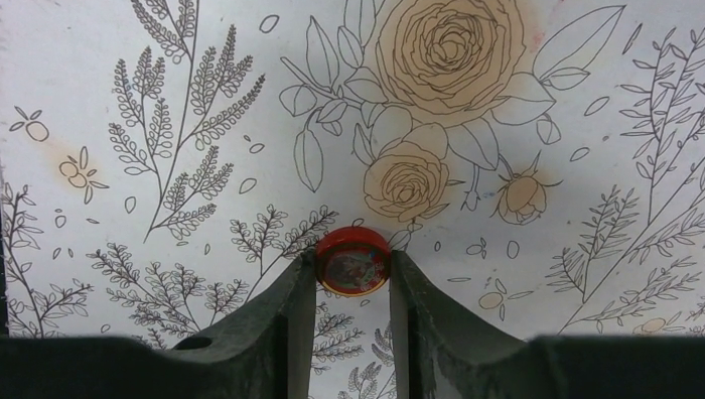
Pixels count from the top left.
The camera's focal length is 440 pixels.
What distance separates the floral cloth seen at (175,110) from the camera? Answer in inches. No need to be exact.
5
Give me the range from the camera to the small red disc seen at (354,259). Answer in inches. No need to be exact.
6
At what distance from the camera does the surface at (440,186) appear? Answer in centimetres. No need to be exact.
14
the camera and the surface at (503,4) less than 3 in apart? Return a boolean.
False
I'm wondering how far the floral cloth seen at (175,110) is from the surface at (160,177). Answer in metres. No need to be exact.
0.02
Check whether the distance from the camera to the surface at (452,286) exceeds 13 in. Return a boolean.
False
